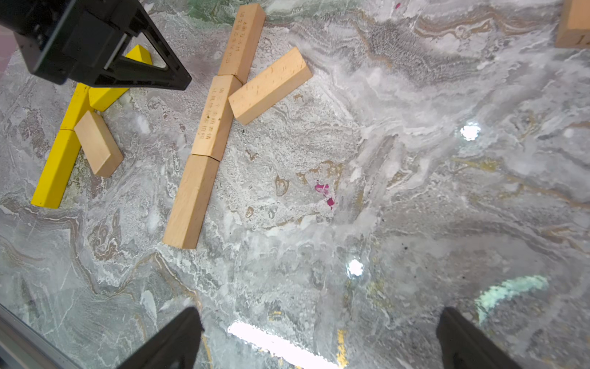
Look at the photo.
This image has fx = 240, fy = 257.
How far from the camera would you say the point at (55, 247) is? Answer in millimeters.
309 millimeters.
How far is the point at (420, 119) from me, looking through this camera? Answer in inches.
6.5 inches.
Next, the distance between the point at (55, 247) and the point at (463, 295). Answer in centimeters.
41.1 centimeters.
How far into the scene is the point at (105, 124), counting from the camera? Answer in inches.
12.9 inches.
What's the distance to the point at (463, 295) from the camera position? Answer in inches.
5.2 inches.
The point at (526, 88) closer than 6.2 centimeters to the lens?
No.
